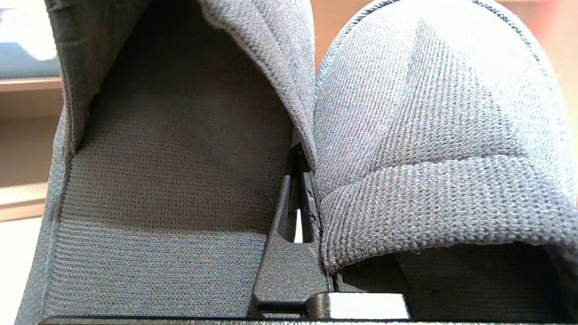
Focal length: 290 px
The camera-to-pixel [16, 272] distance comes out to 29.2 in.
